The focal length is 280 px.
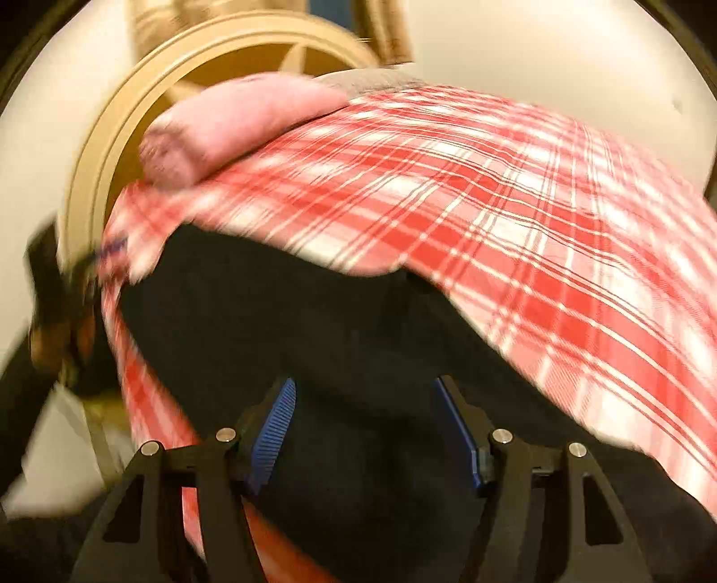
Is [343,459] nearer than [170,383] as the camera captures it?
Yes

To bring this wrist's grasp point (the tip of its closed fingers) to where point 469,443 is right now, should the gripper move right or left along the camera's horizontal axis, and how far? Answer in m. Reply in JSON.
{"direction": "right", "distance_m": 0.031}

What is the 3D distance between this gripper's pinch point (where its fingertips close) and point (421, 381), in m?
0.059

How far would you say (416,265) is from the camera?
9.76 inches

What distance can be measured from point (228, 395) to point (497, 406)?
19.2 cm

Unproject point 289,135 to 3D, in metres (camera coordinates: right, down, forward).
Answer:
(-0.170, -0.411, 0.542)

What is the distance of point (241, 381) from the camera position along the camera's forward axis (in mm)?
190

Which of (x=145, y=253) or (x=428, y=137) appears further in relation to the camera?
(x=428, y=137)

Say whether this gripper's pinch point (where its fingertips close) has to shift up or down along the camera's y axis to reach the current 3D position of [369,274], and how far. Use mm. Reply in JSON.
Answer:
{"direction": "up", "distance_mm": 68}

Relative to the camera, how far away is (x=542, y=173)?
338mm

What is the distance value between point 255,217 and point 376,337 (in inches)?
9.89

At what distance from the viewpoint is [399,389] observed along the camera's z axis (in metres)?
0.172

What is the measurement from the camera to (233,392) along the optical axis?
0.611ft

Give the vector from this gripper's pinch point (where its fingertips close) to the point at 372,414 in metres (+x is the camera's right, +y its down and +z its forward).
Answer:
(0.006, 0.030, 0.036)

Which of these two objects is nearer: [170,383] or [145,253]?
[170,383]

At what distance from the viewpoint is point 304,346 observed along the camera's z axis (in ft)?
0.648

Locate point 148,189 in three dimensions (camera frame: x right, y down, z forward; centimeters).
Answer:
(-60.2, -33.7, 54.9)

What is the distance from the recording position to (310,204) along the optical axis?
1.096ft

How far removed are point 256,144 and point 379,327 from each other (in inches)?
21.74

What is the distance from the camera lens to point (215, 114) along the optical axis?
400mm

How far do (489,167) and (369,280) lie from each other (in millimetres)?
300

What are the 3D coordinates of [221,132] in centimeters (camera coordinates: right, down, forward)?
(-27.6, -35.0, 41.0)

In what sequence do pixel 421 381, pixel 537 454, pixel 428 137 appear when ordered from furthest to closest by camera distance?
pixel 428 137
pixel 421 381
pixel 537 454

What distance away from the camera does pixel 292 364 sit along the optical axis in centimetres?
19.1

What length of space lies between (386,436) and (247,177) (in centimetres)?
47.3

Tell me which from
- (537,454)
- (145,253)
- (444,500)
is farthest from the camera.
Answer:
(145,253)

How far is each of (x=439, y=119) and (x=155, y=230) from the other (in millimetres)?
650
